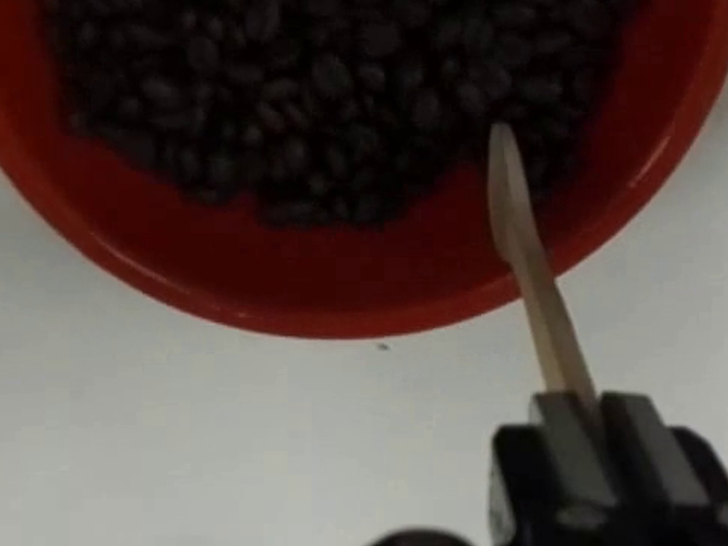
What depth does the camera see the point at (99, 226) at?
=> About 10.1 inches from the camera.
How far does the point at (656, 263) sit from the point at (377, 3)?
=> It comes to 4.9 inches.
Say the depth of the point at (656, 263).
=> Around 13.1 inches.
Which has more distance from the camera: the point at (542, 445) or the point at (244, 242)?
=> My answer is the point at (244, 242).
